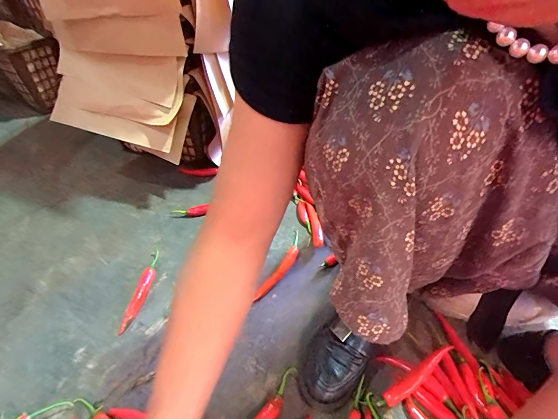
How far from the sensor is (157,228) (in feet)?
2.297

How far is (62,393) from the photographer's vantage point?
464mm

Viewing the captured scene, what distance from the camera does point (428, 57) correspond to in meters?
0.165

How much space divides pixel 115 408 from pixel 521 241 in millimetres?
520

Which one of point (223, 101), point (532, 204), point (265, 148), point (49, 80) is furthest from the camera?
point (49, 80)

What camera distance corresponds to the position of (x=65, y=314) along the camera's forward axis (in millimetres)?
534

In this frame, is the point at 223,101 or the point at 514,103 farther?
the point at 223,101

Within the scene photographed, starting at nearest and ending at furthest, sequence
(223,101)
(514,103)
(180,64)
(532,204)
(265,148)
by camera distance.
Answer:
(514,103), (532,204), (265,148), (180,64), (223,101)

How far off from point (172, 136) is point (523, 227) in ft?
1.964

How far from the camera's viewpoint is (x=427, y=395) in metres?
0.458

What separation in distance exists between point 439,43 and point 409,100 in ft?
0.104

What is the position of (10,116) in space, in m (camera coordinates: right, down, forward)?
(-0.813, -0.281, 0.989)

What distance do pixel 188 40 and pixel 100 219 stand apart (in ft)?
1.295

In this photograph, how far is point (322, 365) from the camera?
46.1 cm

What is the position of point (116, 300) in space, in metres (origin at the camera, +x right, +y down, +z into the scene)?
(-0.278, 0.156, 0.558)

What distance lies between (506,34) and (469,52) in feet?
0.050

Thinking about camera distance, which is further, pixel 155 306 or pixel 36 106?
pixel 36 106

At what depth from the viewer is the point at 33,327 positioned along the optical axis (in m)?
0.526

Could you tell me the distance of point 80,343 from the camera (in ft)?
1.679

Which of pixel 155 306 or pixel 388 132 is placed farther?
pixel 155 306

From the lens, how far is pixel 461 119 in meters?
0.159

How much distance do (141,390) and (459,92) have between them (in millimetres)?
518

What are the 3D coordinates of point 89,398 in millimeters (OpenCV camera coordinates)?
(-268, 266, 462)
